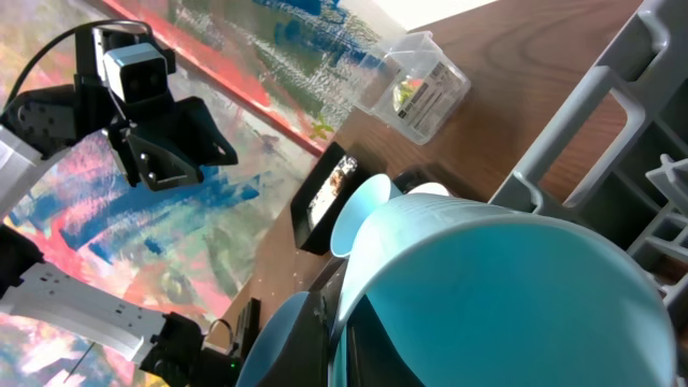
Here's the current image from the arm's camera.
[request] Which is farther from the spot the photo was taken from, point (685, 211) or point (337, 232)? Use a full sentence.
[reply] In terms of distance to the camera, between point (685, 211) and point (337, 232) the larger belongs to point (337, 232).
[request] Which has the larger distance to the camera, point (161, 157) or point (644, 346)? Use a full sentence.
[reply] Comparing point (644, 346) and point (161, 157), the more distant object is point (161, 157).
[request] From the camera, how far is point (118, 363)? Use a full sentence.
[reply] From where the picture was taken, point (118, 363) is about 1.147 m away.
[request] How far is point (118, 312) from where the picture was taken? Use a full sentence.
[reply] The camera sees point (118, 312) at a depth of 0.510 m.
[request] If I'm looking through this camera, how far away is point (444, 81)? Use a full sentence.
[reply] As far as I can tell, point (444, 81) is 0.462 m from the camera.
